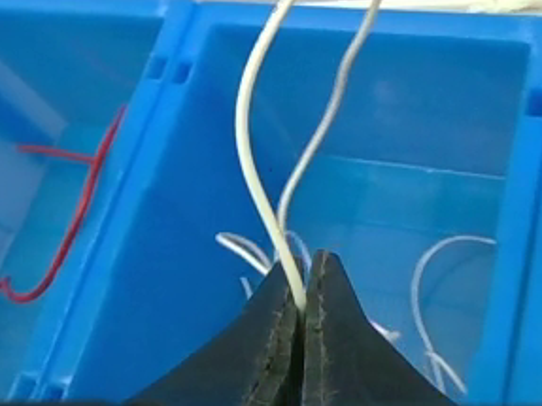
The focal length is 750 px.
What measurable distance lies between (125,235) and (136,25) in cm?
10.2

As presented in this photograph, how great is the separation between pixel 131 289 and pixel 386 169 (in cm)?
15.2

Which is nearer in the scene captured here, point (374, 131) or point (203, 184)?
point (203, 184)

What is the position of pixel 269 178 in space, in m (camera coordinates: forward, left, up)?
(0.383, 0.000, 0.013)

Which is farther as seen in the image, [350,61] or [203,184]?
[203,184]

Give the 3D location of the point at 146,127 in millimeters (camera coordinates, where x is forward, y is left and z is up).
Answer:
(299, 49, 30)

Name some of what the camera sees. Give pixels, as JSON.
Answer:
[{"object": "white cable", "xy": [314, 19]}]

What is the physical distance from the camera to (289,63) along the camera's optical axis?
1.046 feet

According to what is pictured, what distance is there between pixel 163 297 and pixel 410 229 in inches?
4.96

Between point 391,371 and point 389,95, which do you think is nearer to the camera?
point 391,371

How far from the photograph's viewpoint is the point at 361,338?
98 millimetres

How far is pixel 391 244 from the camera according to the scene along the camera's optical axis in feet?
1.18

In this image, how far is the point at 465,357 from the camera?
12.83 inches

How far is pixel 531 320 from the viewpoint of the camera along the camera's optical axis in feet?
0.72

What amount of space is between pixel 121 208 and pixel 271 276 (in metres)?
0.17

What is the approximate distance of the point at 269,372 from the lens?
0.09 m

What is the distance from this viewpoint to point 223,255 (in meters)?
0.35

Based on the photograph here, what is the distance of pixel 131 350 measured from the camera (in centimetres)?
29.0
